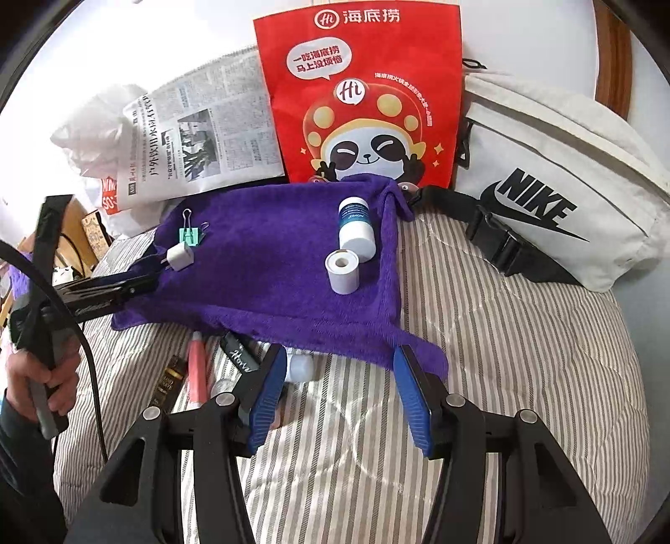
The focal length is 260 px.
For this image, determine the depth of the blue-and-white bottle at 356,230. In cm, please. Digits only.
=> 24.6
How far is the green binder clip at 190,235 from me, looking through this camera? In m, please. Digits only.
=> 0.316
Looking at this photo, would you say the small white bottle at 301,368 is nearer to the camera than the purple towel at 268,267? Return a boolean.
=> True
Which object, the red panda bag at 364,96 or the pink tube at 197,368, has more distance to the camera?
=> red panda bag
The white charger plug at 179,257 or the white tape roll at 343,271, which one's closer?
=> white tape roll
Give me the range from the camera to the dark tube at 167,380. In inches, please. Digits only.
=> 7.6
